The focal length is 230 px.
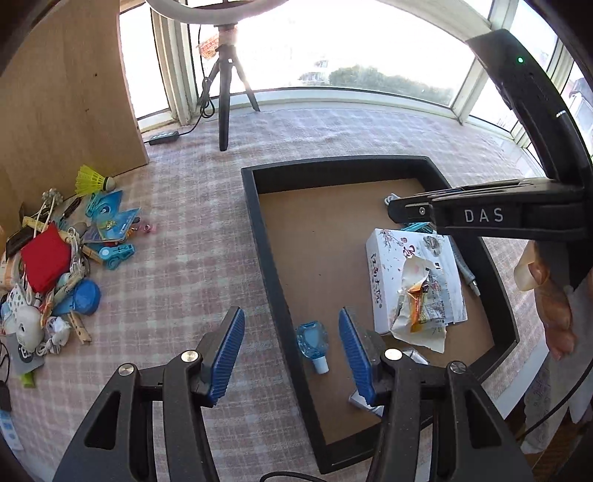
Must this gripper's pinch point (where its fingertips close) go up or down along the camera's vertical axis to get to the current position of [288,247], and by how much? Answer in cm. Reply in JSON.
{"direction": "up", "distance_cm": 3.8}

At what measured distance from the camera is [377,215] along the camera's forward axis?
12.08 inches

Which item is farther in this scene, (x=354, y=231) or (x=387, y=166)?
(x=387, y=166)

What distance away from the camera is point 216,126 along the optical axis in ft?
1.26

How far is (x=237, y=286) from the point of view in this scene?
0.25 meters

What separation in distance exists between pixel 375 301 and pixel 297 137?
0.31 m

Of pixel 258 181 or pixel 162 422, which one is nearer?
pixel 162 422

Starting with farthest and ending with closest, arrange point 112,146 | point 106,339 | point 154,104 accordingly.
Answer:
point 154,104
point 112,146
point 106,339

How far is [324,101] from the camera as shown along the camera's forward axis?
46.2 centimetres

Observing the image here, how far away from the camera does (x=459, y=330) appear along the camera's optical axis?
236 mm

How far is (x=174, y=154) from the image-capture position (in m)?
0.34

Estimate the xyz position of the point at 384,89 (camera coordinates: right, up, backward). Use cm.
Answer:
(25.7, 45.4, -48.6)

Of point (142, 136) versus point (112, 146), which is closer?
point (112, 146)

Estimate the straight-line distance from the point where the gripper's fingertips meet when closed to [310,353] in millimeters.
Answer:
103

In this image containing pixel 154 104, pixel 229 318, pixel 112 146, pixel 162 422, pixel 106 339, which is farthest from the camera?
pixel 154 104

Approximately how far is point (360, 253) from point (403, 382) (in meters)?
0.23

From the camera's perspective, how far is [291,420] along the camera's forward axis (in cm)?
18.6

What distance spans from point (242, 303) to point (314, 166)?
19.5 cm

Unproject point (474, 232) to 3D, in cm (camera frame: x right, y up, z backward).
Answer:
(8.0, 0.8, -7.7)

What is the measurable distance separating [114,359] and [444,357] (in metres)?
0.41

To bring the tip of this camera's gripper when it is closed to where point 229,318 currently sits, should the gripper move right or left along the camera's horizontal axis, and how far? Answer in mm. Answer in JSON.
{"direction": "left", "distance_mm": 29}

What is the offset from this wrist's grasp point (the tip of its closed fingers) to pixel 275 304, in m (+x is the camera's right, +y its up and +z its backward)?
(-0.015, -0.012, -0.065)

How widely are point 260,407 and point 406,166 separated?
396 millimetres

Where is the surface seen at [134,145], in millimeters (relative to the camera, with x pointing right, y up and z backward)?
(-276, 182, -292)

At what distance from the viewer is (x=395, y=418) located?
0.05 meters

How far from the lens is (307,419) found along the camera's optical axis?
5.91 inches

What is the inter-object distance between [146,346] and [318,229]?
255 mm
